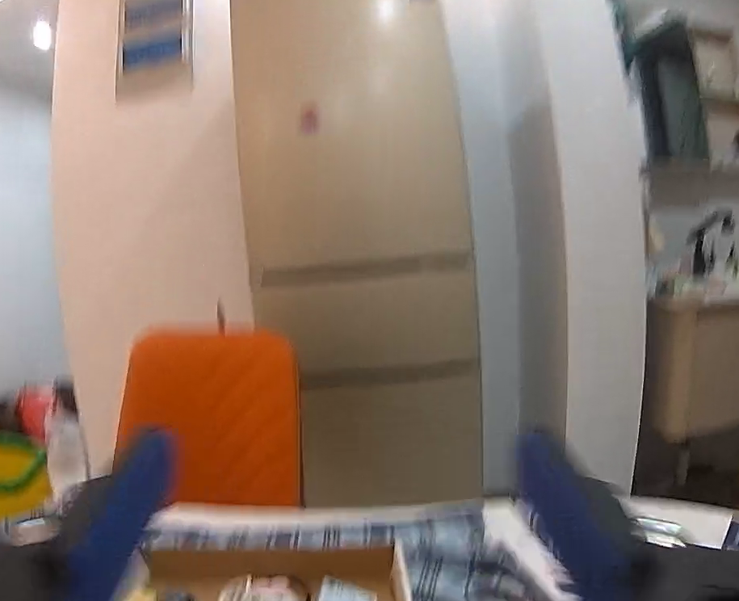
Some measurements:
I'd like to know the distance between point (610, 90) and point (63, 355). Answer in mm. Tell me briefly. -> Estimated: 3521 mm.
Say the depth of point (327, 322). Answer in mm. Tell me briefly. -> Somewhere near 1106 mm.
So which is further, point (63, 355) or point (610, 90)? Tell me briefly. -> Point (63, 355), it's more distant.
